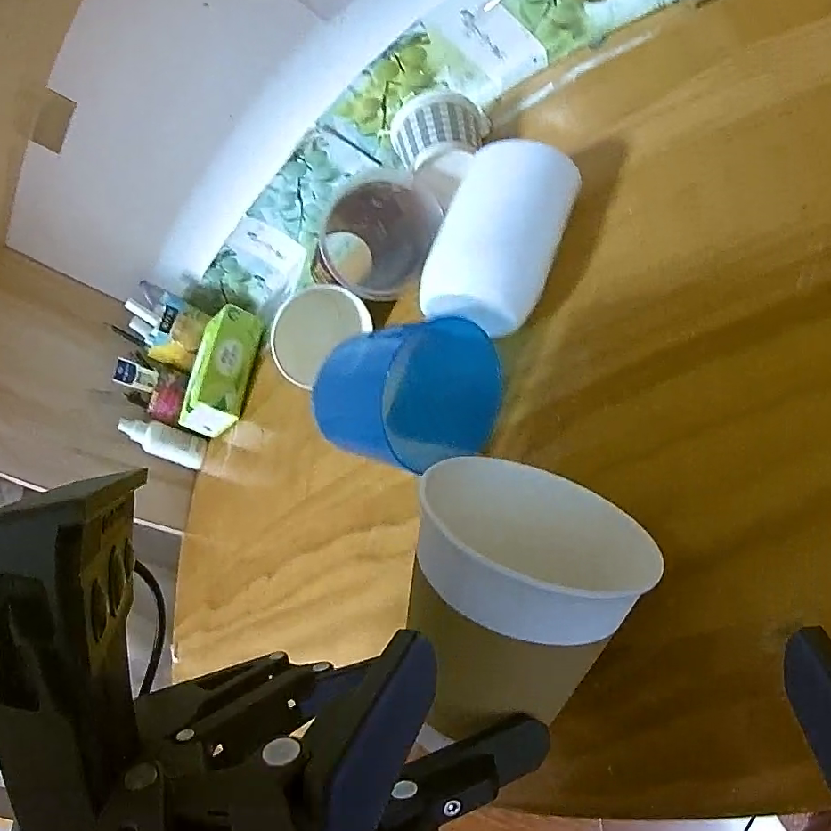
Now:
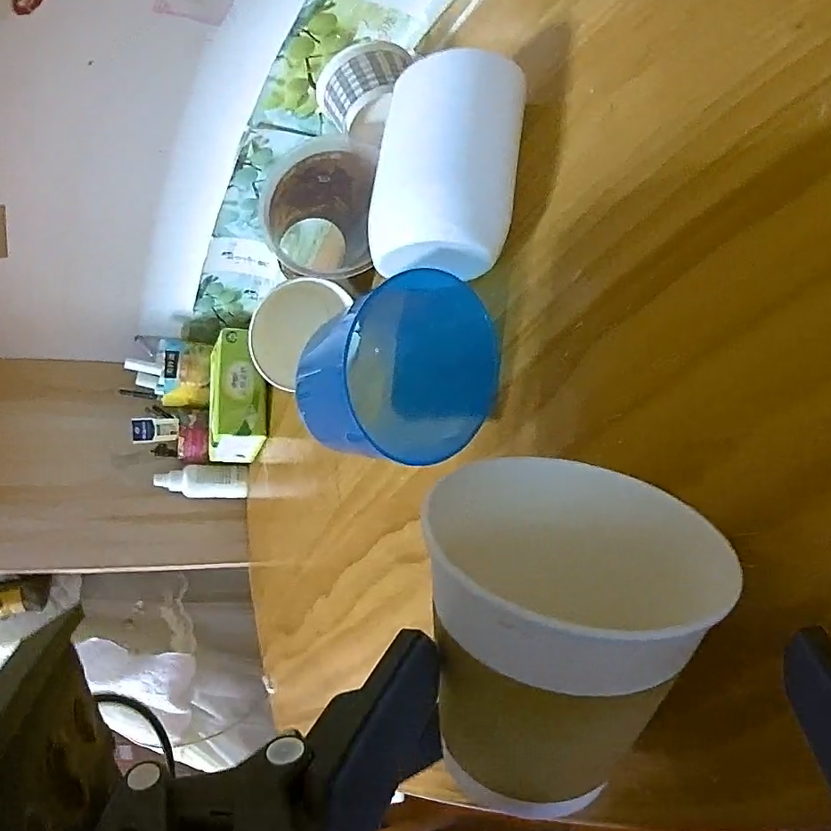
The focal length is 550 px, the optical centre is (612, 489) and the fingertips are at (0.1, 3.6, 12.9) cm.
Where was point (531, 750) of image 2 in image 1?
[476, 685]
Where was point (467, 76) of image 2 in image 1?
[537, 170]
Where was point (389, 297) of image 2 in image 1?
[424, 334]
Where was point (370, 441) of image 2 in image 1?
[388, 446]
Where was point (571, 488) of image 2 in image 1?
[549, 494]
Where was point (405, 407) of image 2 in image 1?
[402, 427]
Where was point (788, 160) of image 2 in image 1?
[767, 312]
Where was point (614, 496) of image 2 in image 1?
[580, 505]
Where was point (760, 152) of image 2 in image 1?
[748, 300]
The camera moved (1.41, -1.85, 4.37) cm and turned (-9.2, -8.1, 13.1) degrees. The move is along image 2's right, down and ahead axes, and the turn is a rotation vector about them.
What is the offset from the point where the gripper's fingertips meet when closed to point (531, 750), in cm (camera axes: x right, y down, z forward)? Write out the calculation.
In image 1: (476, 685)
Lens distortion: large, but it mostly cancels out here
With the camera's turn undone = (476, 685) rotated by (9.2, 8.1, -13.1) degrees = (595, 603)
Parallax in y = 603 − 750 = -147 px
Pixels from centre = 603 − 489 = 114 px
Depth = (focal length × move down − pixels from centre × move ahead) ÷ parallax = (550 × (-1.85) − 114 × 4.37) ÷ (-147) = (-1017.5 − 498.18) ÷ (-147) = -1515.68 ÷ (-147) = 10.3 cm
Right of the camera ≈ -1.7 cm
Down from the camera ≈ 5.4 cm
Offset = (right, down, depth) − fingertips = (-1.7, 5.4, 10.3) − (0.1, 3.6, 12.9) = (-1.8, 1.8, -2.6) cm
Would closing now pinch that exact spot? maybe
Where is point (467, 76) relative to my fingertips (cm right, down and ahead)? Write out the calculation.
In image 1: (537, 170)
Lens distortion: too large to triangulate
Depth by eye ≈ 16.2 cm
Right of the camera ≈ -5.6 cm
Down from the camera ≈ -15.9 cm
Offset = (right, down, depth) − fingertips = (-5.6, -15.9, 16.2) − (0.1, 3.6, 12.9) = (-5.7, -19.5, 3.3) cm
Would closing now pinch that exact spot? no
